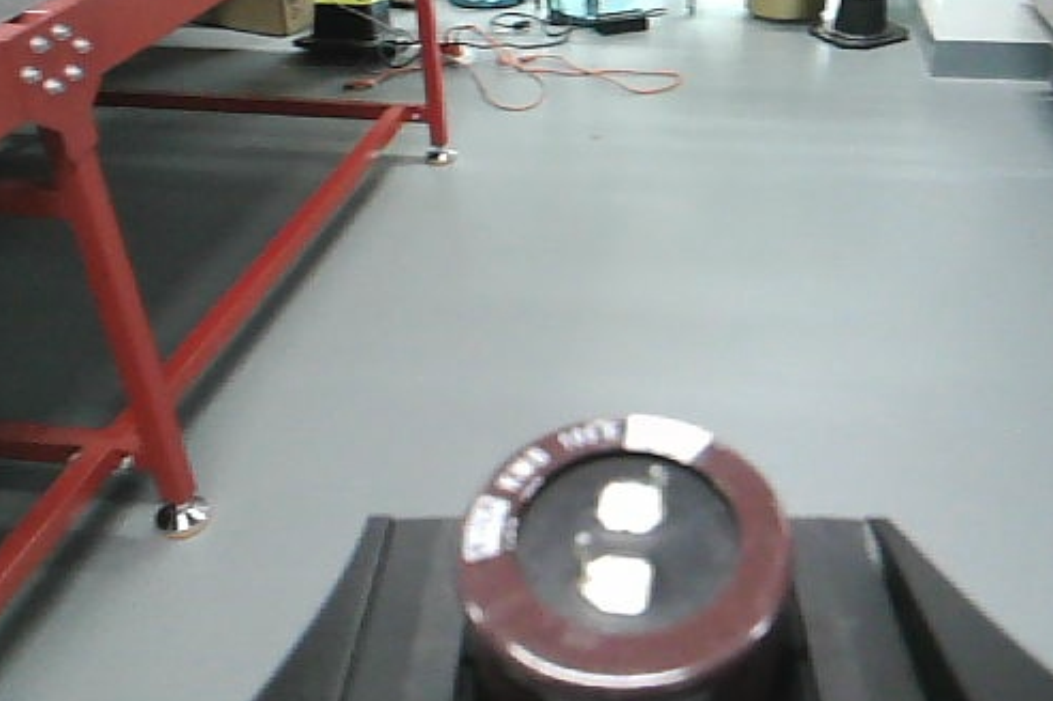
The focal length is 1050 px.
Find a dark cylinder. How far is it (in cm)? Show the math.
Position in the image: (624, 567)
Opposite edges: (470, 634), (776, 634)
Size in pixels = 776 − 470 = 306 px
True size ≈ 2.7 cm
Distance from the camera = focal length × true size ÷ size in pixels = 1050 × 2.7 ÷ 306 = 9.3 cm
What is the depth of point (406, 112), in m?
2.71
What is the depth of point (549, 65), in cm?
332.8
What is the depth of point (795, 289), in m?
2.17
